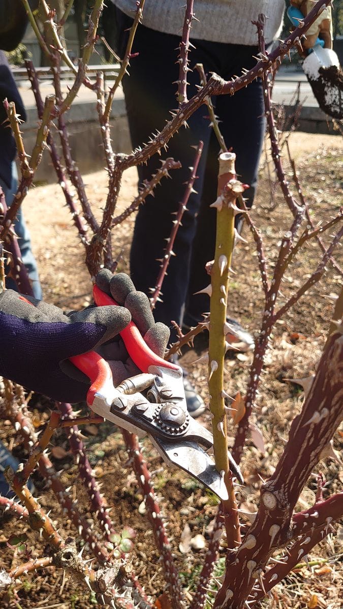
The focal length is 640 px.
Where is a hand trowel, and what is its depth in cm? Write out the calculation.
Location: (322, 73)
Edge pixels: (293, 6), (340, 118)
Size in pixels = sqrt((340 - 293)^2 + (118 - 6)^2) = 121 px
Physical size: about 23.0 cm
Depth = focal length * physical size / size in pixels = 640 * 23.0 / 121 = 121.7 cm
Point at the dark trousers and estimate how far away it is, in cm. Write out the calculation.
Location: (168, 194)
Edge pixels: (178, 323), (193, 40)
Size in pixels = sqrt((193 - 178)^2 + (323 - 40)^2) = 283 px
Physical size: about 67.5 cm
Depth = focal length * physical size / size in pixels = 640 * 67.5 / 283 = 152.7 cm
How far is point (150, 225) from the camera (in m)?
1.540
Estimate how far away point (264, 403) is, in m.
1.624
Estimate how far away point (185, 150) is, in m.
1.406
